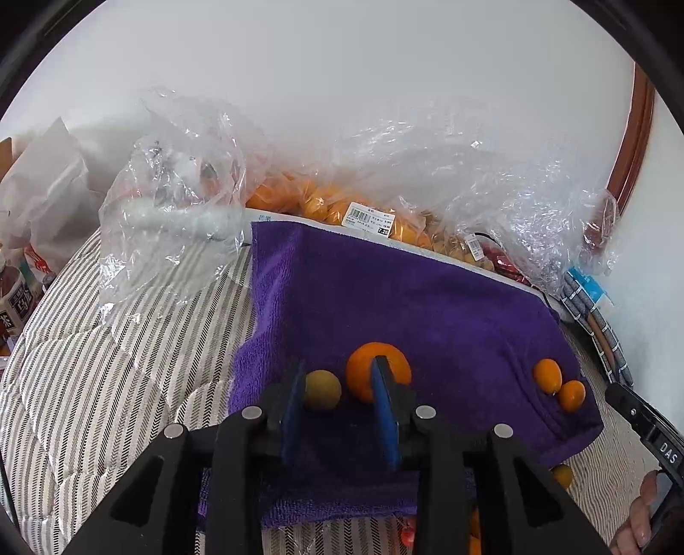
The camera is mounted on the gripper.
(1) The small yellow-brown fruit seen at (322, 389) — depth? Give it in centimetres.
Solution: Close to 13.4 cm.
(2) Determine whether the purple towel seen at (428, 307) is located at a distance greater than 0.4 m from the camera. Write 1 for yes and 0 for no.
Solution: 0
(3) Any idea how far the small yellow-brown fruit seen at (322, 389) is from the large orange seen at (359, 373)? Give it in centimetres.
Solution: They're about 2.3 cm apart.
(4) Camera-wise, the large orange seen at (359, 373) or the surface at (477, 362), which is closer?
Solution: That's the large orange seen at (359, 373).
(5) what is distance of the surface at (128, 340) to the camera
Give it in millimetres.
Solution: Depth: 137 mm.
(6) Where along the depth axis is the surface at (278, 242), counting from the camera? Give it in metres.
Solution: About 0.203 m.
